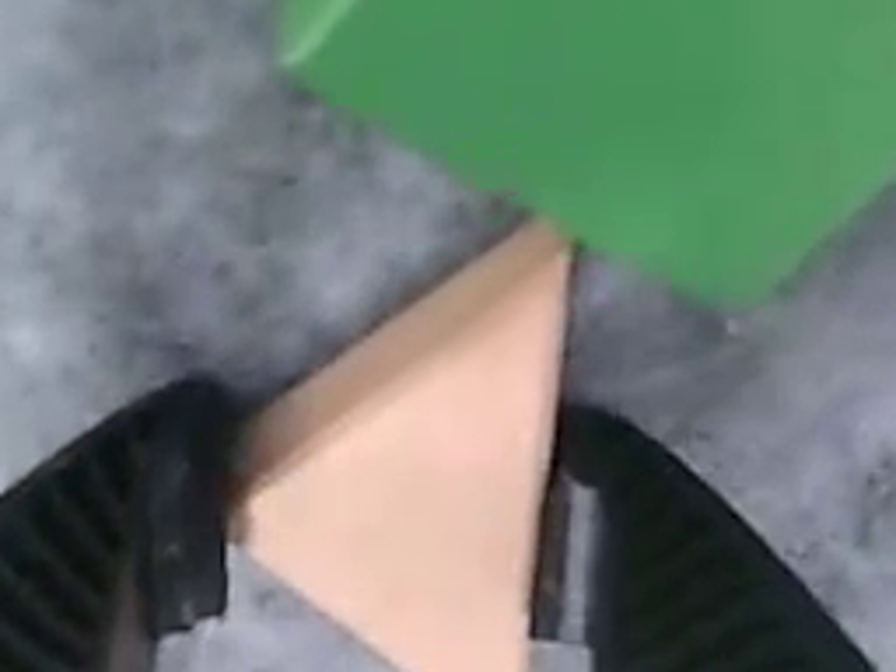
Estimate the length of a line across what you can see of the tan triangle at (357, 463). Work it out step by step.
Physical size ≈ 2.2 cm
Edge pixels: (243, 451), (545, 485)
Size in pixels = √((545 - 243)² + (485 - 451)²) = 304 px
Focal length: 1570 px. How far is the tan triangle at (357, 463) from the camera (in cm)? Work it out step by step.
Depth = focal length · physical size / size in pixels = 1570 · 2.2 / 304 = 11.4 cm
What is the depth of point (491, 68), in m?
0.091
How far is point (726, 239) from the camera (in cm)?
9.8
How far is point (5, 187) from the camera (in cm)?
10.6
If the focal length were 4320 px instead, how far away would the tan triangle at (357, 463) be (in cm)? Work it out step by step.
Depth = focal length · physical size / size in pixels = 4320 · 2.2 / 304 = 31.3 cm
